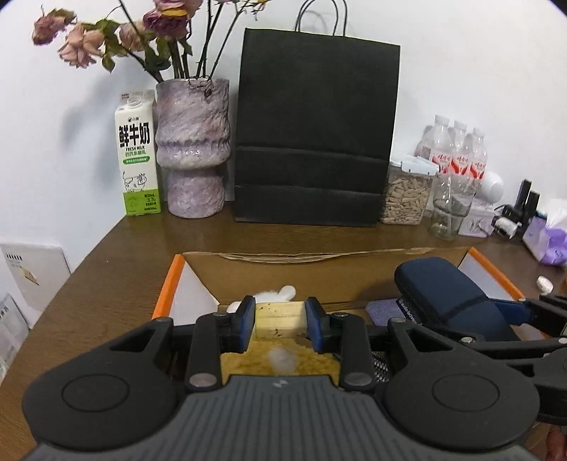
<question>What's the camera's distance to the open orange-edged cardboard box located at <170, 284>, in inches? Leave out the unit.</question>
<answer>7.4</answer>
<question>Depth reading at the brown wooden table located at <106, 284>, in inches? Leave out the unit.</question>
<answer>11.1</answer>
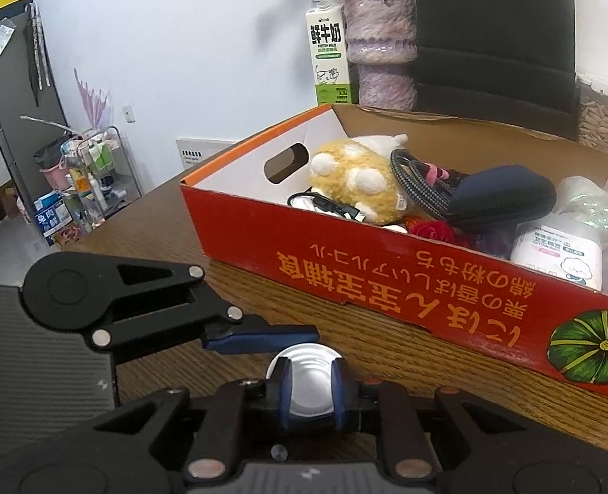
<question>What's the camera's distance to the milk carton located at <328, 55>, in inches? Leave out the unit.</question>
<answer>23.9</answer>
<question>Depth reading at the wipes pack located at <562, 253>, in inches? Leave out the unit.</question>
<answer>6.7</answer>
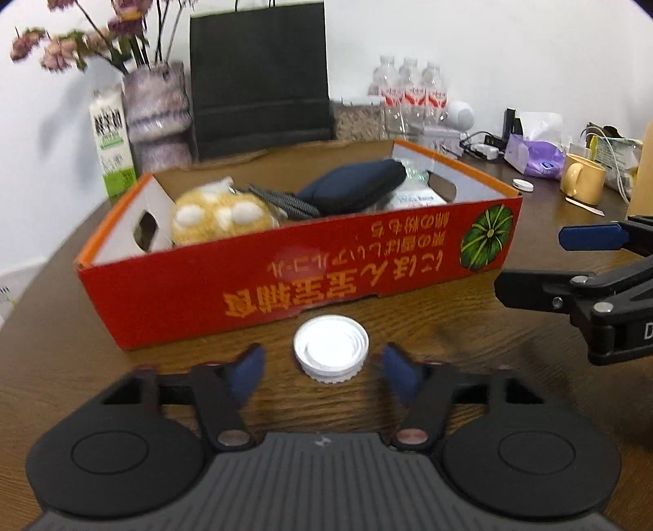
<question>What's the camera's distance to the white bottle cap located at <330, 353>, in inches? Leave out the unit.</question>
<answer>6.5</answer>
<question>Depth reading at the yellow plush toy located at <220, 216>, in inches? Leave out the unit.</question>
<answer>9.8</answer>
